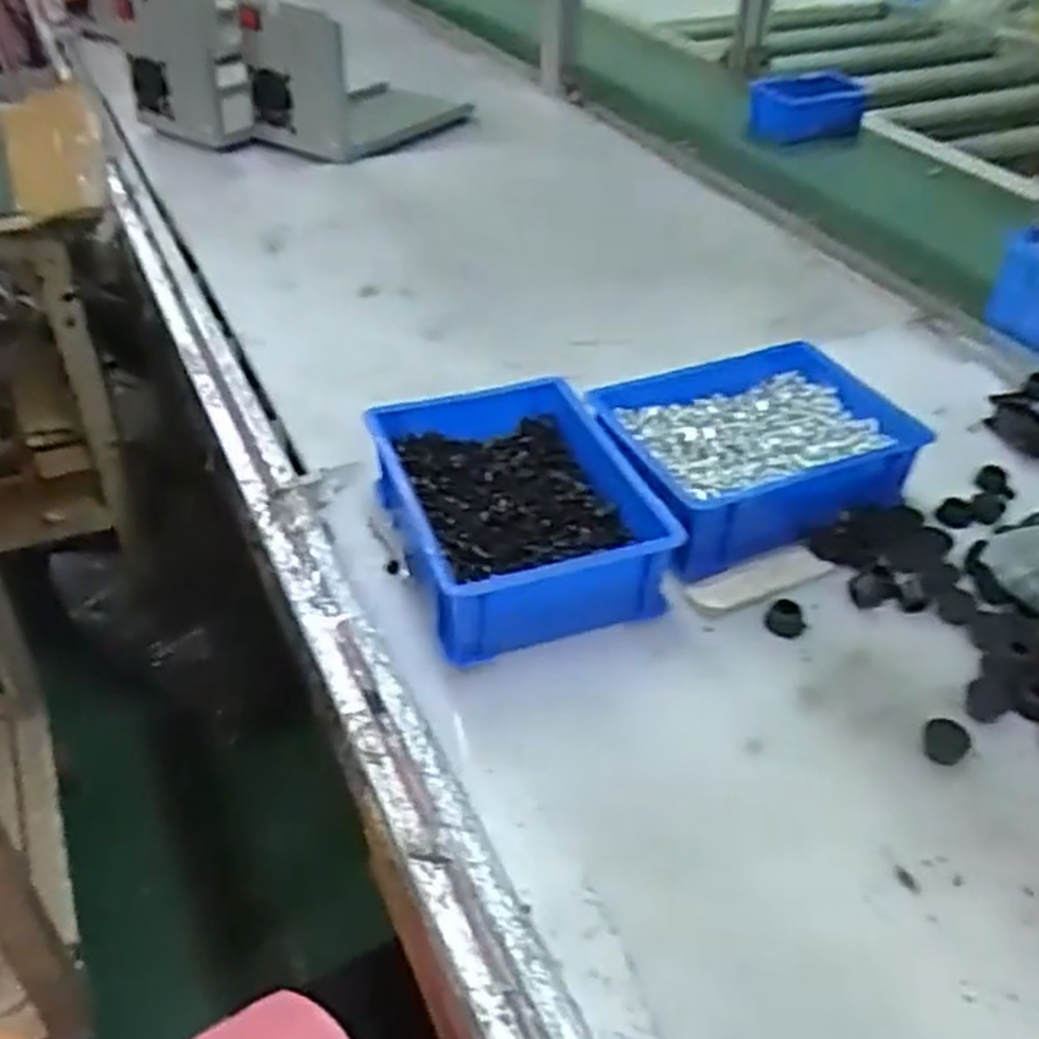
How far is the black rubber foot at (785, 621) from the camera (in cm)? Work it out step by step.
Opposite edges: (764, 622), (806, 623)
True size ≈ 2.6 cm
Size in pixels = √((806 − 764)² + (623 − 622)²) = 42 px
Focal length ≈ 970 px
Depth = focal length × true size ÷ size in pixels = 970 × 2.6 ÷ 42 = 60.0 cm
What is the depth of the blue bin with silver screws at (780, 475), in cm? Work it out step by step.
Opposite edges: (586, 395), (932, 440)
True size ≈ 24.8 cm
Size in pixels = √((932 − 586)² + (440 − 395)²) = 349 px
Depth = focal length × true size ÷ size in pixels = 970 × 24.8 ÷ 349 = 68.9 cm
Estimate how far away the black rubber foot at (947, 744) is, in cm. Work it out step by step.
Opposite edges: (922, 741), (971, 741)
True size ≈ 2.7 cm
Size in pixels = 971 − 922 = 49 px
Depth = focal length × true size ÷ size in pixels = 970 × 2.7 ÷ 49 = 53.4 cm
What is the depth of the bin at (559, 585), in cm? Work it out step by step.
Opposite edges: (410, 571), (666, 505)
True size ≈ 17.1 cm
Size in pixels = √((666 − 410)² + (571 − 505)²) = 264 px
Depth = focal length × true size ÷ size in pixels = 970 × 17.1 ÷ 264 = 62.8 cm
